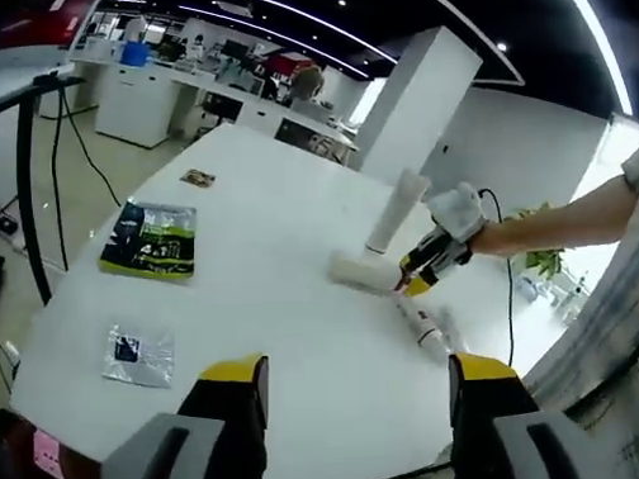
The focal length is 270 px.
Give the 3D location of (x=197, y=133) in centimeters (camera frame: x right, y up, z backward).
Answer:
(-161.1, 132.6, -299.8)

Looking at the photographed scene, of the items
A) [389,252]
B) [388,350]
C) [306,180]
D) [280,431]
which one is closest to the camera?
[280,431]

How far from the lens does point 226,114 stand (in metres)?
2.852

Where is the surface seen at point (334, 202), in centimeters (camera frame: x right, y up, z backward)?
(3.8, 9.9, -70.8)

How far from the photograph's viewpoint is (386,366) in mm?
282

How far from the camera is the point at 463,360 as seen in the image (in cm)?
8.9

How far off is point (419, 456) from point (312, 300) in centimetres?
22.6

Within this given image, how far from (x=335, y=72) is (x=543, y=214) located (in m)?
5.707

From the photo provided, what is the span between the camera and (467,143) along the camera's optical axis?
118.81 inches

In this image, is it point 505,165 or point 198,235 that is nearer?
point 198,235

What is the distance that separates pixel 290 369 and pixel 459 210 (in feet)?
0.979

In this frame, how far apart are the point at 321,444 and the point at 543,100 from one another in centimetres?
363.8

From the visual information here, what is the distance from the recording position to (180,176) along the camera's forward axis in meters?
0.456

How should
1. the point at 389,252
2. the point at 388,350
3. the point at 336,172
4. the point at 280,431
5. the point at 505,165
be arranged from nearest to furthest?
the point at 280,431, the point at 388,350, the point at 389,252, the point at 336,172, the point at 505,165

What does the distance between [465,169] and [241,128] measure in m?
2.959

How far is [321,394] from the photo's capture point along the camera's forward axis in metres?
0.221

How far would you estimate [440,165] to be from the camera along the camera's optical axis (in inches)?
133.42

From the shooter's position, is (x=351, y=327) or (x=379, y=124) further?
(x=379, y=124)

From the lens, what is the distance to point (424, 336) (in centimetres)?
33.5

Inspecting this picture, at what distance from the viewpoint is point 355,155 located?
3.000 metres

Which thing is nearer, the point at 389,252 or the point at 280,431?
the point at 280,431

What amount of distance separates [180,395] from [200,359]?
43mm

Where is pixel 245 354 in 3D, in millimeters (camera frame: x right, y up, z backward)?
(-72, -106, -228)
